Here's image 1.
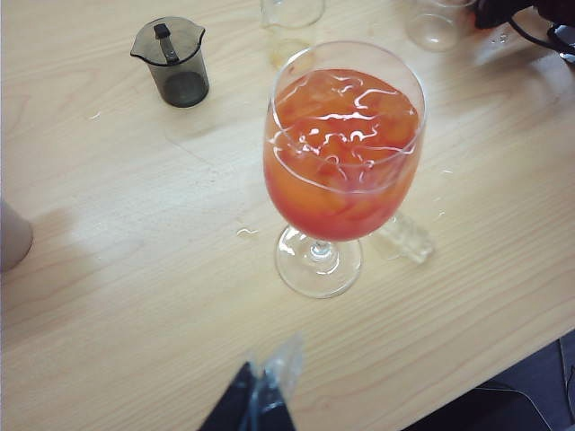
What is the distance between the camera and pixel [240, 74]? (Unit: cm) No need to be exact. Looks like 42 cm.
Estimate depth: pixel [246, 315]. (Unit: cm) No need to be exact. I'd say 32 cm.
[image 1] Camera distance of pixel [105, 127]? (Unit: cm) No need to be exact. 39 cm.
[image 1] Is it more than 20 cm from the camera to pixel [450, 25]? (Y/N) Y
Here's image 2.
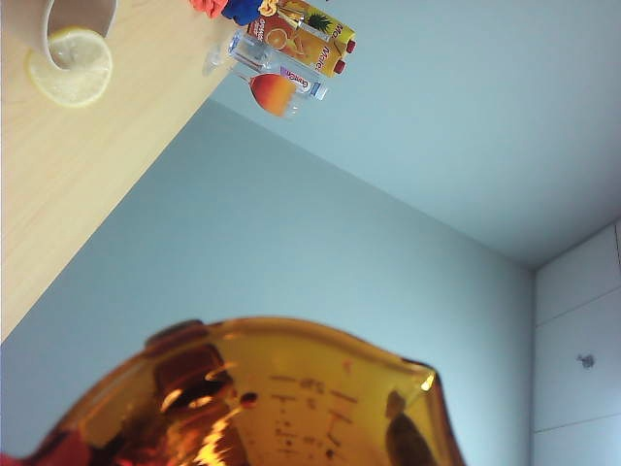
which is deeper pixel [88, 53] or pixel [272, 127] I think pixel [272, 127].
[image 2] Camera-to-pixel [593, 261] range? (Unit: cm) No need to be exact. Approximately 235 cm.
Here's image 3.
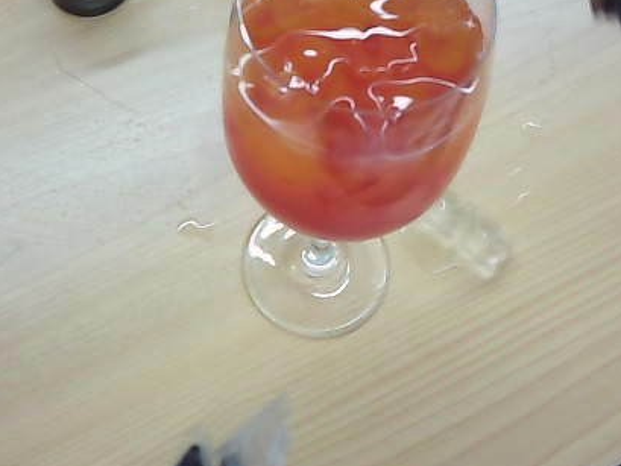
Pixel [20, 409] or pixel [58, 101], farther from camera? My answer is pixel [58, 101].
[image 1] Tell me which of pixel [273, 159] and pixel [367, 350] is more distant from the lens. My answer is pixel [367, 350].
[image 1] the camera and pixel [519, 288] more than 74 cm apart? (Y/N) N
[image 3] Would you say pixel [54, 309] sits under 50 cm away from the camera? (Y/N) Y
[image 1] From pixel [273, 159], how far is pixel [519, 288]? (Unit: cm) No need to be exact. Just about 26 cm.
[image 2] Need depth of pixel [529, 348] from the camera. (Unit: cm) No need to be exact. I'd estimate 239 cm.
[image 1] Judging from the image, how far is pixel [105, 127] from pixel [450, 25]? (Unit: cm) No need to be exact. Roughly 38 cm.
